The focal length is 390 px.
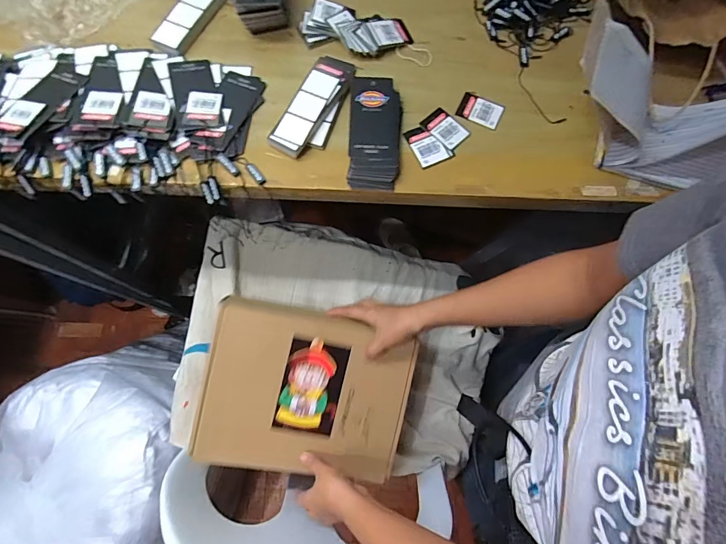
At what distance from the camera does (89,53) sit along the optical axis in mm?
465

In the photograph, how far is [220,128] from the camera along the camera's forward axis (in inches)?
17.27

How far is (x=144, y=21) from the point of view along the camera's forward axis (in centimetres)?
50.6

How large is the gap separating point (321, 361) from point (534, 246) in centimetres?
57.9

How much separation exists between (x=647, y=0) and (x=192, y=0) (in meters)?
0.56

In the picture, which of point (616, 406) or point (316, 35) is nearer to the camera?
point (616, 406)

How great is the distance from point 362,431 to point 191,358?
0.27m

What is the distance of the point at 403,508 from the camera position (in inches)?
26.11

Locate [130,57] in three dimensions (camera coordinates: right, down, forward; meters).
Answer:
(-0.275, -0.255, 0.466)

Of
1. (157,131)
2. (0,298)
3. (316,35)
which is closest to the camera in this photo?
(157,131)

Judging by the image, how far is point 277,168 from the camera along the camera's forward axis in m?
0.44

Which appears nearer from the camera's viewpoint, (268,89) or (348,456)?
(268,89)

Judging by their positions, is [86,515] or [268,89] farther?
[86,515]

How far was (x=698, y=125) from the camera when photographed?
0.42 meters

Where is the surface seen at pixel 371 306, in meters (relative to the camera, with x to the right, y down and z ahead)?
(0.012, 0.046, 0.528)

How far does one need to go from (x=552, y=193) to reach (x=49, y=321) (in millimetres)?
1446

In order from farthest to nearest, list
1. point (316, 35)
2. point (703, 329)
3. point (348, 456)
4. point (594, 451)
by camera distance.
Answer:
point (348, 456), point (316, 35), point (594, 451), point (703, 329)

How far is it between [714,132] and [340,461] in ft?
1.89

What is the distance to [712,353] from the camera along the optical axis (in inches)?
7.79

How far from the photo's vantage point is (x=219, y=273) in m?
0.60

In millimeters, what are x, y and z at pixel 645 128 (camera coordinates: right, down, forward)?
(318, -162, 443)

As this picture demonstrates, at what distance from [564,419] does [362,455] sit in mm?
337

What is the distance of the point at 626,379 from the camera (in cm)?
23.8
